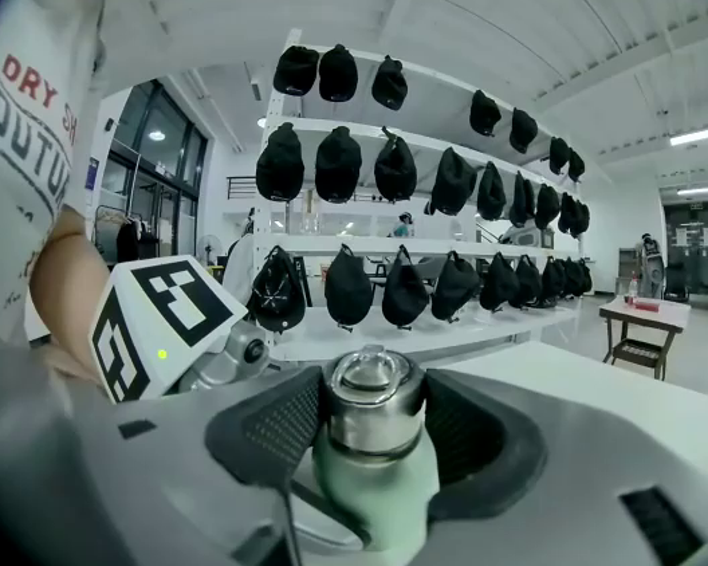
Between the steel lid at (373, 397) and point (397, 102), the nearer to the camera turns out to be the steel lid at (373, 397).
